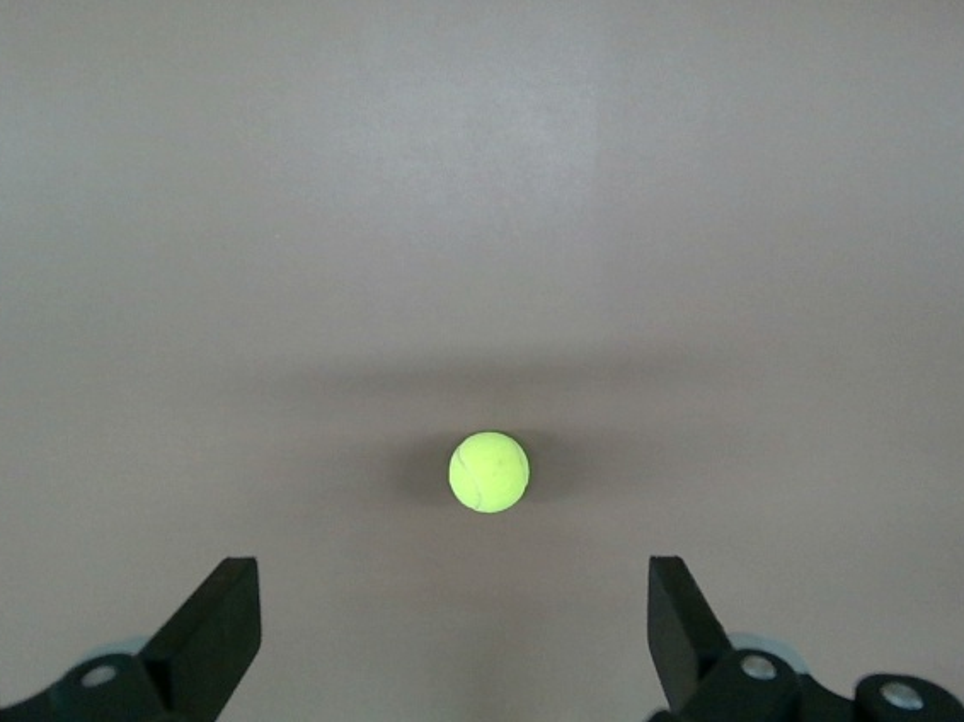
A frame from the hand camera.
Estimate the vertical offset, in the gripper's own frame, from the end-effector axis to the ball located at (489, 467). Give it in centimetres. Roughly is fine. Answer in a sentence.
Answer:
Shift 8 centimeters down.
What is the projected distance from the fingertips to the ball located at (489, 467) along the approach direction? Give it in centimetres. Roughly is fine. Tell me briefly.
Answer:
34 centimeters from the fingertips.
